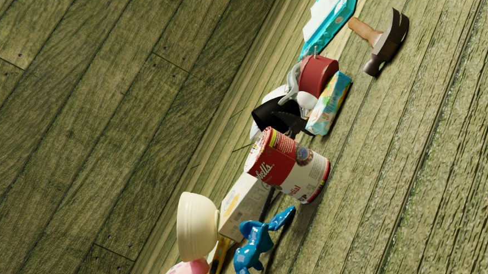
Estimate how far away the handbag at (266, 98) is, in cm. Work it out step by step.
Edges: (287, 84), (249, 138)
Physical size across the view: about 17.2 cm
Size in the image = sqrt((287 - 249)^2 + (138 - 84)^2) = 66 px
Focal length: about 510 px
Distance = focal length * physical size / size in the image = 510 * 17.2 / 66 = 132.9 cm
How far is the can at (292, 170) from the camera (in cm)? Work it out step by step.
Edges: (252, 146), (323, 185)
Physical size across the view: about 13.6 cm
Size in the image = sqrt((323 - 252)^2 + (185 - 146)^2) = 81 px
Distance = focal length * physical size / size in the image = 510 * 13.6 / 81 = 85.6 cm
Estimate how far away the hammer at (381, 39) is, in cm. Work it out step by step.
Edges: (353, 17), (374, 77)
Physical size across the view: about 12.2 cm
Size in the image = sqrt((374 - 353)^2 + (77 - 17)^2) = 64 px
Distance = focal length * physical size / size in the image = 510 * 12.2 / 64 = 97.2 cm
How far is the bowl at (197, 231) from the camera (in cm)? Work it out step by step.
Edges: (190, 192), (192, 260)
Physical size across the view: about 14.9 cm
Size in the image = sqrt((192 - 190)^2 + (260 - 192)^2) = 68 px
Distance = focal length * physical size / size in the image = 510 * 14.9 / 68 = 111.8 cm
